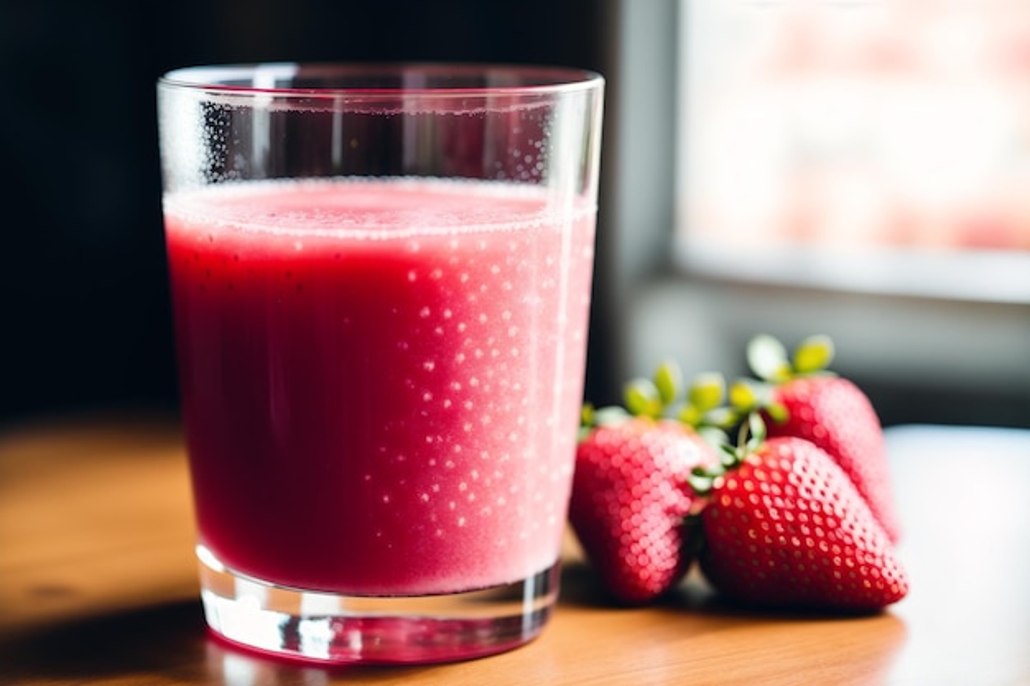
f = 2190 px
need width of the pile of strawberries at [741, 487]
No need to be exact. approximately 6 centimetres
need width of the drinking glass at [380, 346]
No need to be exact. approximately 7 centimetres
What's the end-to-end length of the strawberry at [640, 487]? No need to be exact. approximately 5 centimetres
